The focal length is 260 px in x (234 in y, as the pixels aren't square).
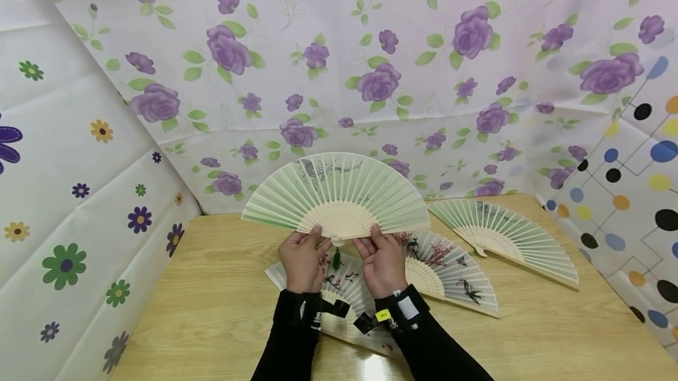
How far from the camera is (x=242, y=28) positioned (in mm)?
454

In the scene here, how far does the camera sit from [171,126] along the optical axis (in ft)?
1.80

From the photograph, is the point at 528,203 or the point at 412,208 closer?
the point at 412,208

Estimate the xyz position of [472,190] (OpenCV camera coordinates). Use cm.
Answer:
(37.9, -0.4, 75.2)

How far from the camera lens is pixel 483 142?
649mm

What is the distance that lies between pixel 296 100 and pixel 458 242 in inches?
20.93

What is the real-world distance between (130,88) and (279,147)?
0.29 metres

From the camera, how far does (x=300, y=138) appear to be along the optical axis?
0.61 metres

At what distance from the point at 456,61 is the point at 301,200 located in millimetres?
423

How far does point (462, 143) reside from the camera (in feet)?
2.11

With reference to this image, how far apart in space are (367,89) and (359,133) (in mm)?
115

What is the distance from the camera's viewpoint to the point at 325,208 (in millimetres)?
516

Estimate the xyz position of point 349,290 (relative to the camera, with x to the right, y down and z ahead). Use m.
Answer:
(0.019, 0.239, 0.563)

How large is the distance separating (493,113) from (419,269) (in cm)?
43.0

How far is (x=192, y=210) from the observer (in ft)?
2.43

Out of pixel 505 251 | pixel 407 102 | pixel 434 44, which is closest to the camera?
pixel 434 44

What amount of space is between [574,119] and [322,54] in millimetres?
567

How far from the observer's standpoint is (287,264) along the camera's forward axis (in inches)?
17.93

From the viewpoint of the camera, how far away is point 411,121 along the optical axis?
0.59 m

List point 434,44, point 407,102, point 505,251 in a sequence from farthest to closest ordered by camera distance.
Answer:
point 505,251, point 407,102, point 434,44

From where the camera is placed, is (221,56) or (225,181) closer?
(221,56)

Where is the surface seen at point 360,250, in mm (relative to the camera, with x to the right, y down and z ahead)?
(38, 130, 511)

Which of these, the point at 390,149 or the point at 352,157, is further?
the point at 390,149
